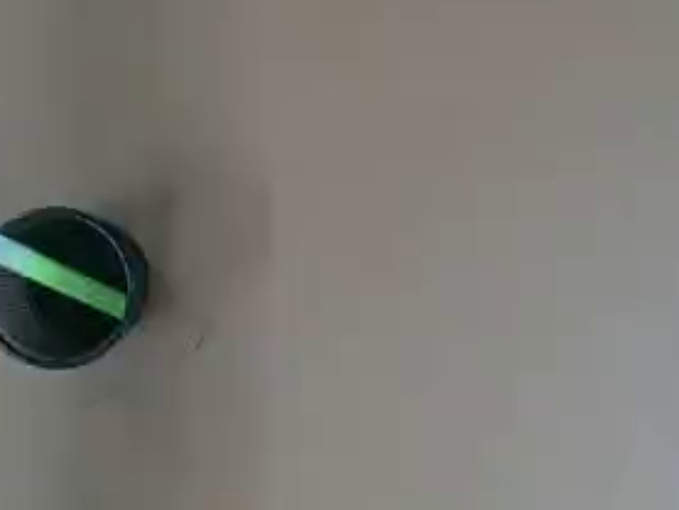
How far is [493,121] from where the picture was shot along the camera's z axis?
621 millimetres

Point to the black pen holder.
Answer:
[52, 300]

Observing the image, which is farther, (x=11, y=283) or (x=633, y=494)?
(x=633, y=494)

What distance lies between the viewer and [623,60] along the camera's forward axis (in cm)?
62.3

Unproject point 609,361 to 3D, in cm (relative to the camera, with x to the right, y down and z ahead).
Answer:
(17.4, 7.0, 62.3)

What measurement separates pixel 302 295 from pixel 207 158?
0.108 m

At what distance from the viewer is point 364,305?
2.027 ft

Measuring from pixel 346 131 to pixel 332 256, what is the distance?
0.080 meters

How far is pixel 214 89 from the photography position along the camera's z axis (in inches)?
24.23

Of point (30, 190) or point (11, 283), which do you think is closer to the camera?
point (11, 283)

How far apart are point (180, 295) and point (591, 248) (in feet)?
0.876

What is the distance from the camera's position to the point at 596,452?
62.2cm

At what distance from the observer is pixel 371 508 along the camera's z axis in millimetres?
617

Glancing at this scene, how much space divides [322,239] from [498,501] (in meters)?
0.208

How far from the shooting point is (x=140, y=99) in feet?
2.014

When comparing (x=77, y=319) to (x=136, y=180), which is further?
(x=136, y=180)

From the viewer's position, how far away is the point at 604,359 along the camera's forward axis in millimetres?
622

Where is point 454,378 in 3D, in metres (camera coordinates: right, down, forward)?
(0.074, 0.081, 0.619)
